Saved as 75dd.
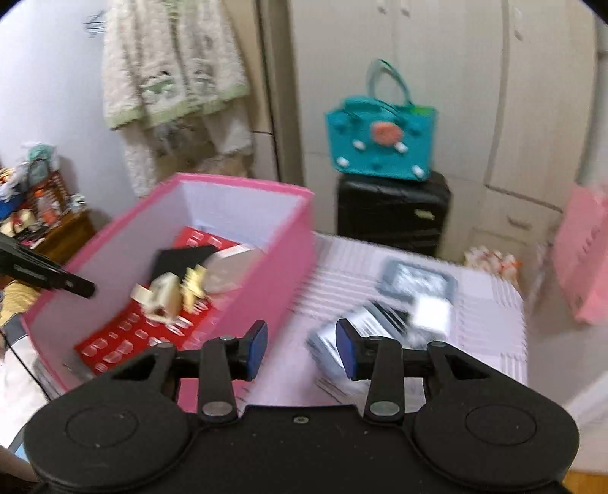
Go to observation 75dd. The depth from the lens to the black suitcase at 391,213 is 81 centimeters.
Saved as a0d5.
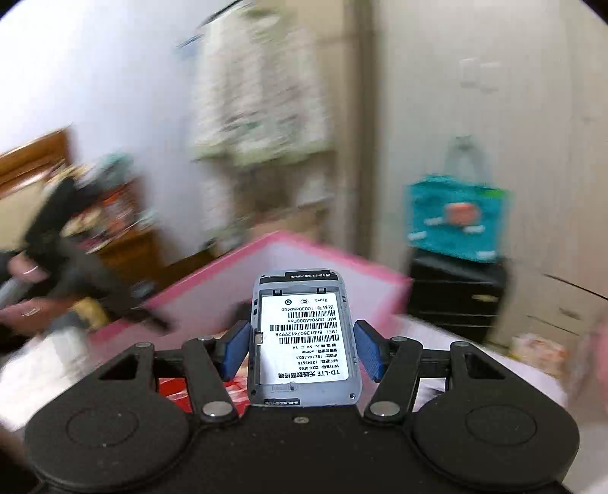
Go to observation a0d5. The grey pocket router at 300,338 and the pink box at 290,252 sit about 30 centimeters from each other.
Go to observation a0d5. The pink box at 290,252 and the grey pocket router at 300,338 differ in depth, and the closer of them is the grey pocket router.
